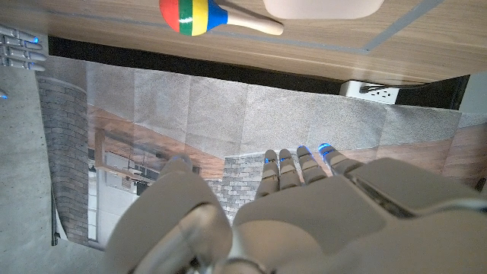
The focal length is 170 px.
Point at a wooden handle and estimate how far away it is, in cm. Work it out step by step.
Position in the image: (269, 27)
Edges: (228, 17), (282, 30)
Apparent size = √((282 - 228)² + (30 - 17)²) = 56 px
Physical size ≈ 9.1 cm
Distance from the camera = focal length · physical size / apparent size = 170 · 9.1 / 56 = 27.6 cm
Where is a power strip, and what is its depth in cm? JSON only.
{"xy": [384, 96], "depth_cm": 50.4}
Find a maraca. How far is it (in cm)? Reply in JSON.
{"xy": [192, 16], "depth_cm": 22.0}
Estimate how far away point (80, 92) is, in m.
0.702
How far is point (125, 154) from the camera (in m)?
0.708
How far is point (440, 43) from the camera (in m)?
0.253
